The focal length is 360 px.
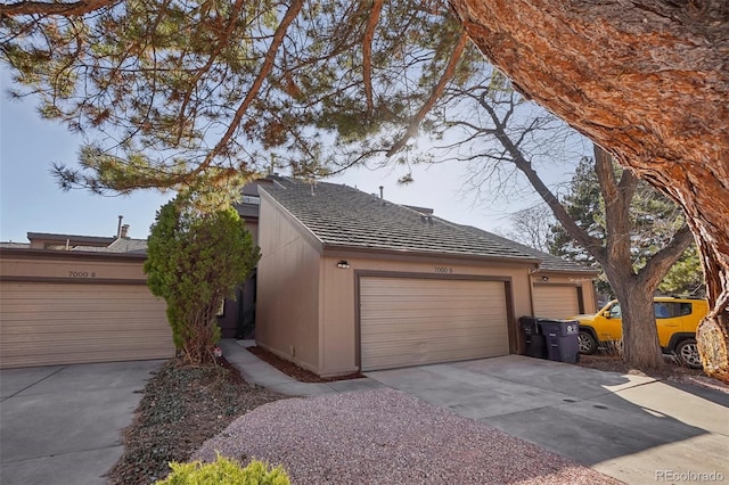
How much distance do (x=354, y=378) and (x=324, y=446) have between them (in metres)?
3.44

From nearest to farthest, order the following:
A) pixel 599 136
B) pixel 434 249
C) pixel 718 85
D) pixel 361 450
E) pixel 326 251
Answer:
pixel 718 85
pixel 599 136
pixel 361 450
pixel 326 251
pixel 434 249

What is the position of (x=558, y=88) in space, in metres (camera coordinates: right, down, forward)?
(0.84, -0.67, 1.55)

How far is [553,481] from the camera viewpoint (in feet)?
10.1

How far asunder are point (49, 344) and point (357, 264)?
7.79 m

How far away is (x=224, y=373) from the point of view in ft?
22.3

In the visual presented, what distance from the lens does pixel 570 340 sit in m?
8.71

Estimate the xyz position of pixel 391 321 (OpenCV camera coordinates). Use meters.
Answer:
(0.61, 1.81, 8.20)

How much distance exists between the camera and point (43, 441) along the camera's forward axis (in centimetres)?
410

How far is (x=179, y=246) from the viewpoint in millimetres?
7520

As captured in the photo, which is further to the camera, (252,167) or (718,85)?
(252,167)

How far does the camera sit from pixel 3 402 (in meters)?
5.67

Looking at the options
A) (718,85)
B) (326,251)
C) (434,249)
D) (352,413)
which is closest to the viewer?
(718,85)

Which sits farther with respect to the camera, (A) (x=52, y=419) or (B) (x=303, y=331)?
(B) (x=303, y=331)

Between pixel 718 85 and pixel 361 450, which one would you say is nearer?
pixel 718 85

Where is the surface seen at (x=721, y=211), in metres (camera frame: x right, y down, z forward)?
(1.35, -0.12, 1.35)

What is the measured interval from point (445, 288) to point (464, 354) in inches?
67.2

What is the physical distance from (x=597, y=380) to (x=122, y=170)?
840cm

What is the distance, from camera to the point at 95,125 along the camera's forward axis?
4.15 m

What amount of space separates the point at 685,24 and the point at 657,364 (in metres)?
8.52

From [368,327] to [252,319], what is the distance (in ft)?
23.9

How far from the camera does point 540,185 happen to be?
337 inches

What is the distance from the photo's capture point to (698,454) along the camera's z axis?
3.62 meters
